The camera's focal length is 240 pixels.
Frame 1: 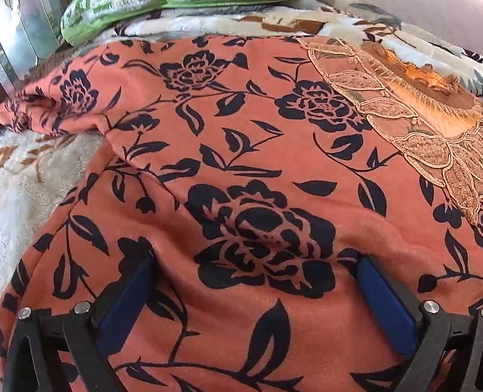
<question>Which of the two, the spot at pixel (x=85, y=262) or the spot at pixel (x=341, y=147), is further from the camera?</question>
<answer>the spot at pixel (x=341, y=147)</answer>
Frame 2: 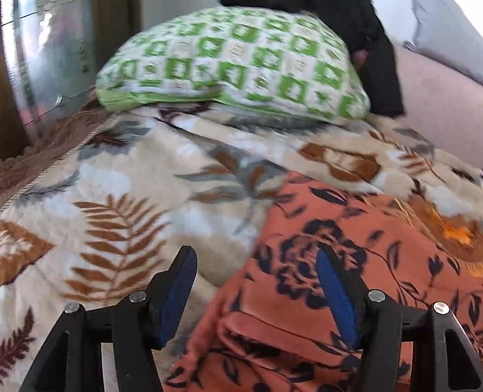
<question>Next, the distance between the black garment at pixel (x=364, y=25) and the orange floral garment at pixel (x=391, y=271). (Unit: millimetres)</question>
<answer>about 473mm</answer>
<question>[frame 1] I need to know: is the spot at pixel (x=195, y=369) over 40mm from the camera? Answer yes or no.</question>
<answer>yes</answer>
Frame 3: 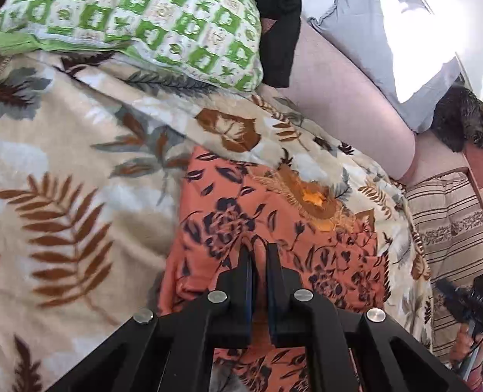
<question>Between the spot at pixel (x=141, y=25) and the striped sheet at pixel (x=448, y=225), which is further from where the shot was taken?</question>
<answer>the striped sheet at pixel (x=448, y=225)</answer>
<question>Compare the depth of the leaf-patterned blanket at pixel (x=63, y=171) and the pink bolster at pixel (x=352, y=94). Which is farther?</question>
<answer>the pink bolster</answer>
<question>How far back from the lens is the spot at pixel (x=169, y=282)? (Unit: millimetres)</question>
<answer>about 225mm</answer>
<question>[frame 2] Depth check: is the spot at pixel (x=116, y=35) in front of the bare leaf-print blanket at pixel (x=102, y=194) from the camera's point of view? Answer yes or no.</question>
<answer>no</answer>
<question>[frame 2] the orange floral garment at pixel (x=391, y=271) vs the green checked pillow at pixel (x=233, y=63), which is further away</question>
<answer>the green checked pillow</answer>
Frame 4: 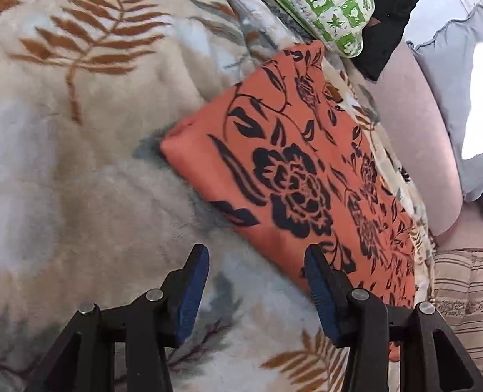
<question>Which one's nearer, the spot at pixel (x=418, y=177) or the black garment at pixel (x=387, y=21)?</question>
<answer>the black garment at pixel (x=387, y=21)</answer>
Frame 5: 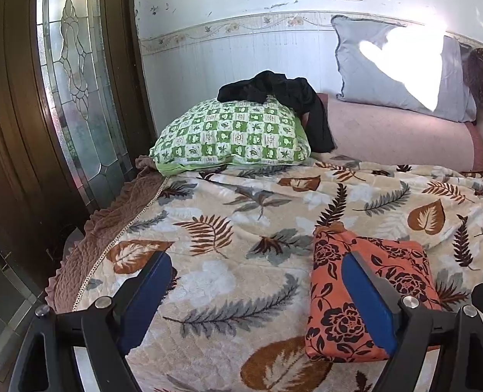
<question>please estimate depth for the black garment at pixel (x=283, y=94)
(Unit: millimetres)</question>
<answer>about 778mm</answer>
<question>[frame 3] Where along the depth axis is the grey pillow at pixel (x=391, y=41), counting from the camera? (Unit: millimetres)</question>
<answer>about 481mm</answer>
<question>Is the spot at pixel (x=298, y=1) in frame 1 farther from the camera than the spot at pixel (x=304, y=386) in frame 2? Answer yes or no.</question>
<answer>yes</answer>
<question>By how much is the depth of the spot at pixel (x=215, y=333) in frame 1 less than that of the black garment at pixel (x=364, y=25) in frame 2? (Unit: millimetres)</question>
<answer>261mm</answer>
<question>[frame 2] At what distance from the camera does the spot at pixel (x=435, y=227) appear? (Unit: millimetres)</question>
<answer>about 219mm</answer>
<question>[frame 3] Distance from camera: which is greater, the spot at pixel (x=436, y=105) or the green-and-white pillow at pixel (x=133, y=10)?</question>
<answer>the spot at pixel (x=436, y=105)</answer>
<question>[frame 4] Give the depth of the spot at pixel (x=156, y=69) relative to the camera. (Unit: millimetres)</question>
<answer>about 142mm</answer>
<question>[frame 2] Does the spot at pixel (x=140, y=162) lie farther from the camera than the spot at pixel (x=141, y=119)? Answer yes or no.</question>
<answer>no</answer>
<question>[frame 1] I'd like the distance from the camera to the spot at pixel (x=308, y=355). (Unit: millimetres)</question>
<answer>about 73mm</answer>
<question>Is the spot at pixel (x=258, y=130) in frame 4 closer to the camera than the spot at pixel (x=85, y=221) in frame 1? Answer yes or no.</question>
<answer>no</answer>
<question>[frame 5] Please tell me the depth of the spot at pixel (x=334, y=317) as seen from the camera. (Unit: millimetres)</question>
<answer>about 278mm</answer>
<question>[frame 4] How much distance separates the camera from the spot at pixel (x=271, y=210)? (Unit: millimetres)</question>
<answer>about 145mm</answer>
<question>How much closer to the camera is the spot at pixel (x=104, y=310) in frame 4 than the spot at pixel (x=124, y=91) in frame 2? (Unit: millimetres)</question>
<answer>293mm</answer>
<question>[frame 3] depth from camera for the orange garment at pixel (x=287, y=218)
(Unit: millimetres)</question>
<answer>about 333mm</answer>
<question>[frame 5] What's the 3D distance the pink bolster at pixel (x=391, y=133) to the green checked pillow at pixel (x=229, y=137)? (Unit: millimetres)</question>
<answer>about 559mm</answer>
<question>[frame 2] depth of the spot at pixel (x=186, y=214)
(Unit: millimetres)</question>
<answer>about 243mm</answer>
